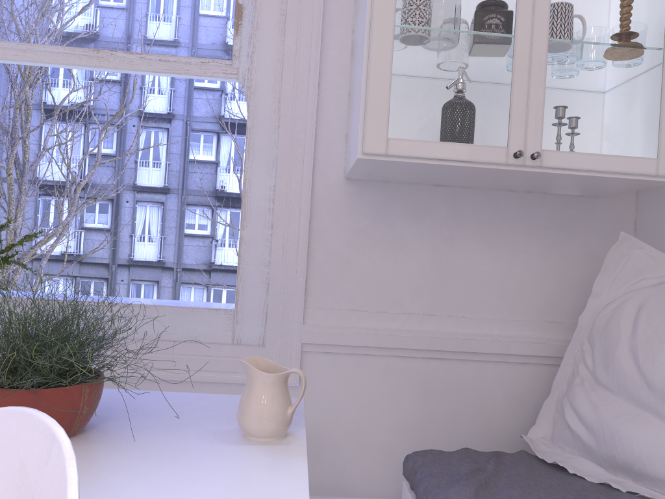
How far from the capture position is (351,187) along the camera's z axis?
179cm

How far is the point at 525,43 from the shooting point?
1421 mm

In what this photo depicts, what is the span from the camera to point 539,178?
1539 millimetres

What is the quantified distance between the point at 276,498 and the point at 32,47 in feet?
5.52

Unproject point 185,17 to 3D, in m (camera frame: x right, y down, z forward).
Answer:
(-0.49, -0.77, 1.91)

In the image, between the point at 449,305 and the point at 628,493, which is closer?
the point at 628,493

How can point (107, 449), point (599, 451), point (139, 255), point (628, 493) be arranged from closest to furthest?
point (107, 449) → point (628, 493) → point (599, 451) → point (139, 255)

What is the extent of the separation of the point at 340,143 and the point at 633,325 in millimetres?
970

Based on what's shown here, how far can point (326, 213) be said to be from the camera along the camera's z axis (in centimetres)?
179

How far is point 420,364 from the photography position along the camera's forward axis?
180cm

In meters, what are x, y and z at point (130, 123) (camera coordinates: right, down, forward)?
(-1.76, -1.10, 5.03)

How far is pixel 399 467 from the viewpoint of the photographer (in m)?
1.80

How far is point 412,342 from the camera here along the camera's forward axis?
178 centimetres

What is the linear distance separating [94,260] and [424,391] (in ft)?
13.1

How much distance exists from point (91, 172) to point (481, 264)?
8.31 ft

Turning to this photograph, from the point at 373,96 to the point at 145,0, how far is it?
3.23 feet

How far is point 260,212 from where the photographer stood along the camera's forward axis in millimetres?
1808

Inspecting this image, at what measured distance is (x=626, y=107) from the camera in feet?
4.72

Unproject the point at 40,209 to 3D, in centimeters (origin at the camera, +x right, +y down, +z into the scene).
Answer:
(-252, -35, 498)

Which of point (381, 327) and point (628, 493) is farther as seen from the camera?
point (381, 327)

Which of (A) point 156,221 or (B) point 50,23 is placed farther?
(A) point 156,221

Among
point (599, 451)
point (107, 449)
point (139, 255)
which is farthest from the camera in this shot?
point (139, 255)

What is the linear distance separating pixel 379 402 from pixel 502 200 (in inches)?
29.2
